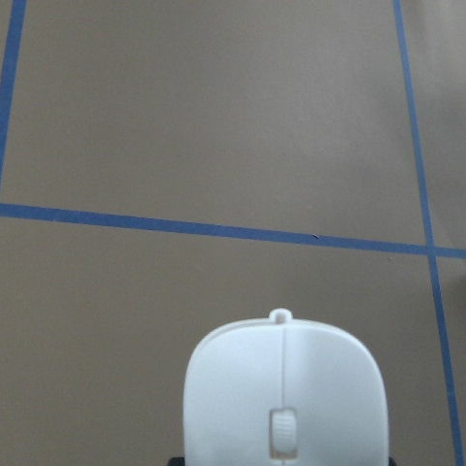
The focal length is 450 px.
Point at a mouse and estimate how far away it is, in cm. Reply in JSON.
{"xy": [282, 390], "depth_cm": 13.9}
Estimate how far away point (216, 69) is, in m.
0.429
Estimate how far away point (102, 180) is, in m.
0.362
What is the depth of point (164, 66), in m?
0.410
